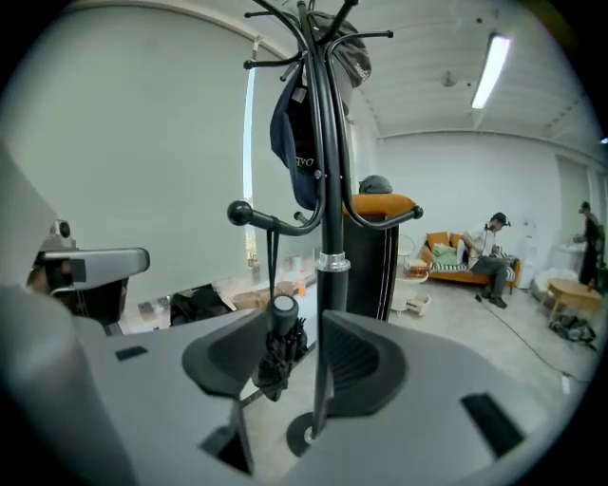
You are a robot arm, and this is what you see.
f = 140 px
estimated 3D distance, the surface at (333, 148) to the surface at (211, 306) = 70.8 cm
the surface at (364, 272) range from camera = 75.1 cm
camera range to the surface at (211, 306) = 54.7 cm
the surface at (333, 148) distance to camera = 17.1 cm
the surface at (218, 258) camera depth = 64.4 cm
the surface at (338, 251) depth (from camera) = 19.9 cm
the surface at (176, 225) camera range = 49.5 cm
